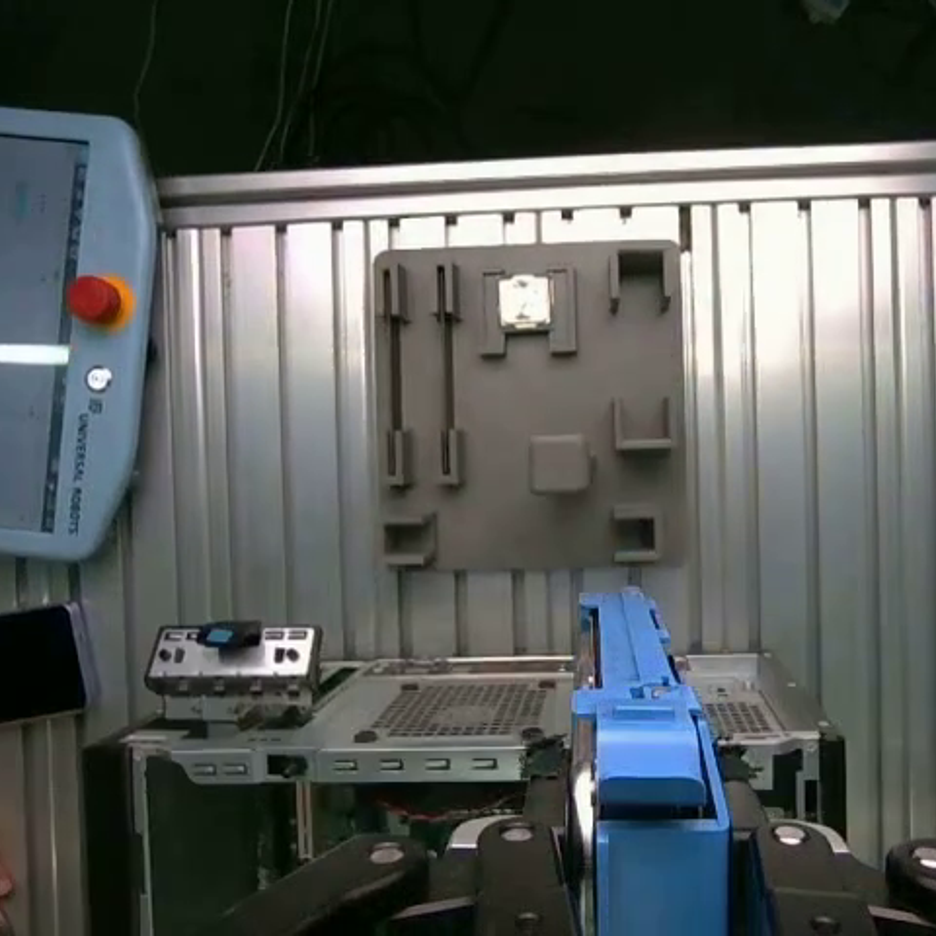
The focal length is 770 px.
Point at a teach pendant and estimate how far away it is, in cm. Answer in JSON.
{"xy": [39, 324], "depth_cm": 50.6}
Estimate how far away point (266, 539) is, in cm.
53.7
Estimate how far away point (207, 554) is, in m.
0.54
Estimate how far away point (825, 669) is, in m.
0.52
